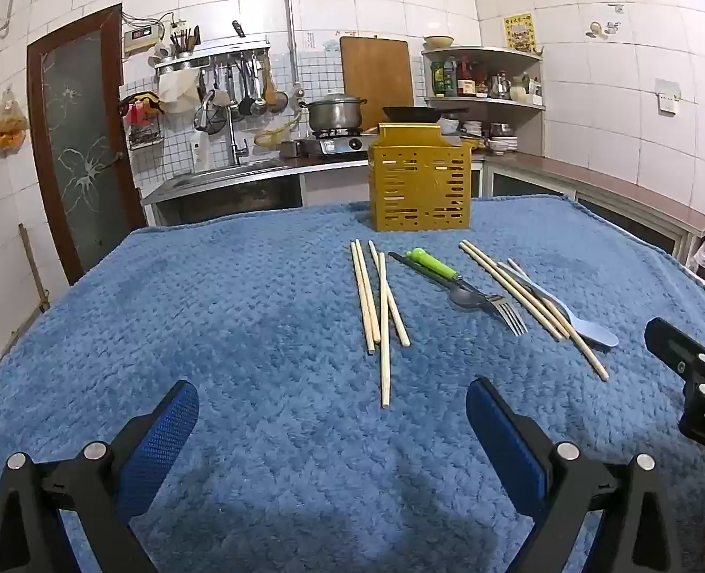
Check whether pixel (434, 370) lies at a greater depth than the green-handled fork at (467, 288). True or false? false
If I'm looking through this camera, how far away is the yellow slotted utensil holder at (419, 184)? 45.1 cm
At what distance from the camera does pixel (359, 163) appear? 121.2 cm
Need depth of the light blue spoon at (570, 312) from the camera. 26.5 cm
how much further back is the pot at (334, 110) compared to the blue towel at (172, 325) 98.9 cm
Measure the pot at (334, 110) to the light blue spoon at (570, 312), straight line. 130.7 cm
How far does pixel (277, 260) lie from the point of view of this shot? 40.6 cm
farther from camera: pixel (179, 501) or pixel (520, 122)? pixel (520, 122)
